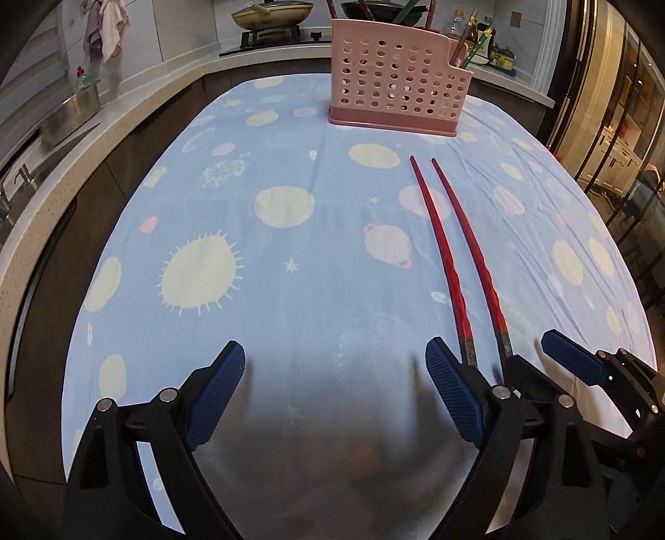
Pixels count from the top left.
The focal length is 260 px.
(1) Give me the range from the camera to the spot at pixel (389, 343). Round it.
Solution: 14 cm
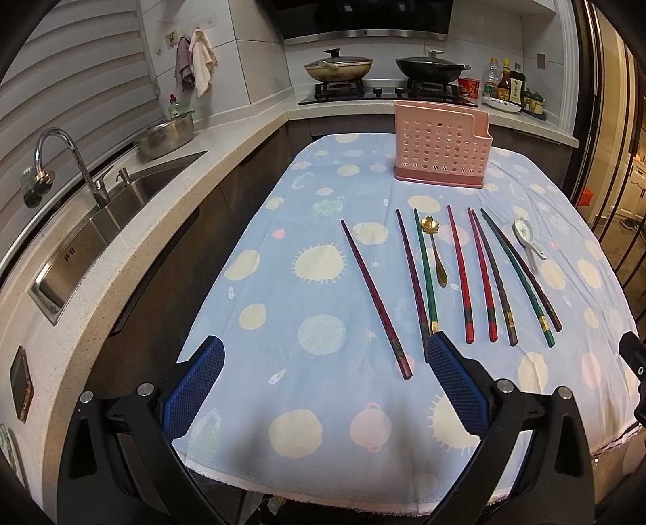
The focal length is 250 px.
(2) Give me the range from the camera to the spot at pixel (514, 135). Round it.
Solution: 68 cm
